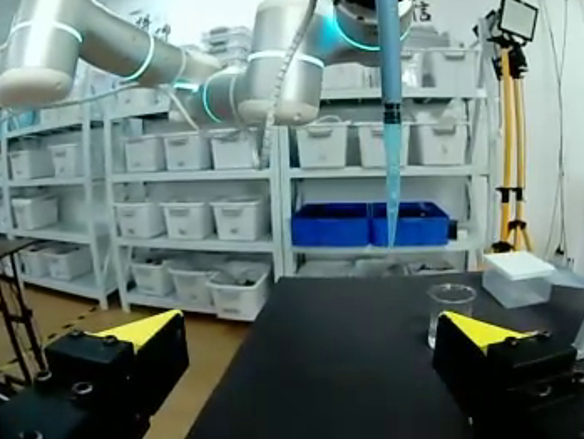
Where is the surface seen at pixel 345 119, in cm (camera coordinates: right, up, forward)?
(33.8, 63.3, 216.9)

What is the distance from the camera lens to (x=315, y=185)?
7.899 feet

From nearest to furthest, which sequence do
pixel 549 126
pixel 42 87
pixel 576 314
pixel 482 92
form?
pixel 42 87 < pixel 576 314 < pixel 482 92 < pixel 549 126

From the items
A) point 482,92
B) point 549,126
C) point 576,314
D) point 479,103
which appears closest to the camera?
point 576,314

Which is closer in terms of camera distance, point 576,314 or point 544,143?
point 576,314

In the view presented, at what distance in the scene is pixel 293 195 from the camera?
2.070 meters

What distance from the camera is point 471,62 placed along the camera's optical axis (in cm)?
161.0

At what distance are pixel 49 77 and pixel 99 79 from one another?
2129 millimetres

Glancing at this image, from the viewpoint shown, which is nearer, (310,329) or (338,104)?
(310,329)

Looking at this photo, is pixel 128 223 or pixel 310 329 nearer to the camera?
pixel 310 329

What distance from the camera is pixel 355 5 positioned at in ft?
1.015

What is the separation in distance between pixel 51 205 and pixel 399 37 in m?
3.288

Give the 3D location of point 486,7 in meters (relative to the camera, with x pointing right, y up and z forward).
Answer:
(1.421, 1.542, 1.966)

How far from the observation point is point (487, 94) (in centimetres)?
161.5

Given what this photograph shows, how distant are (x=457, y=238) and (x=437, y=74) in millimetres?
924

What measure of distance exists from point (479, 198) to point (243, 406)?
7.330 feet

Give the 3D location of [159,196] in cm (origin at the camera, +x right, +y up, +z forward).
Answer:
(-100.7, 15.9, 255.6)

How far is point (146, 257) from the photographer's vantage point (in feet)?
8.291

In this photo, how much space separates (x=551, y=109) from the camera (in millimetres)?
1995

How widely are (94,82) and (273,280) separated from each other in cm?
183.9

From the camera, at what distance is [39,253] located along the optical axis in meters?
2.447

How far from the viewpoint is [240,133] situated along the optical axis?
1.937 m

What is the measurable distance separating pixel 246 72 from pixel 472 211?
7.030 ft
